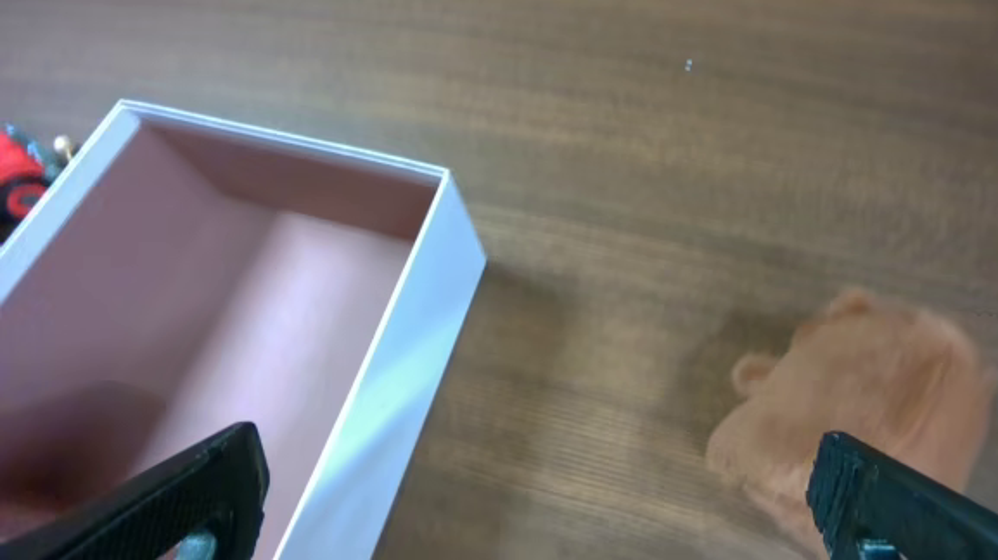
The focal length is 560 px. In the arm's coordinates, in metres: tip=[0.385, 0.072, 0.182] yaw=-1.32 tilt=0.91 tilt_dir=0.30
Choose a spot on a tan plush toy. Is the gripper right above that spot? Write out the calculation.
Tan plush toy: pixel (882, 377)
Going straight down, the gripper lands at: (574, 510)
Error right in the image ≈ 0.113 m
Error up in the image ≈ 0.039 m
Image right, in the arm's axes = (cos(yaw), sin(yaw)) = (cos(-1.32), sin(-1.32)) = (0.248, -0.969)
Image up, in the arm's axes = (-sin(yaw), cos(yaw)) = (0.969, 0.248)
Move = error right * image right + error up * image up = 0.113 * (0.248, -0.969) + 0.039 * (0.969, 0.248) = (0.066, -0.100) m
New position = tip + move = (0.385, 0.072) + (0.066, -0.100) = (0.451, -0.028) m
Distance to move = sqrt(0.066^2 + (-0.100)^2) = 0.120 m
Lined up (within 0.02 m)? 0.120 >= 0.02, so no
